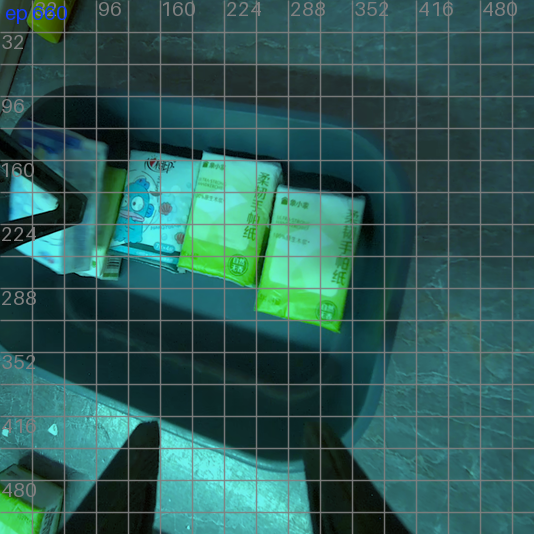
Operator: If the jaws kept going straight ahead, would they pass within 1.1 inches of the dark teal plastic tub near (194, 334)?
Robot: No.
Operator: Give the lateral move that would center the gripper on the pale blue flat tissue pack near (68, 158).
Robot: Left: 3.9 inches.
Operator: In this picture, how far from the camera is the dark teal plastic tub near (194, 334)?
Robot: 9.3 inches.
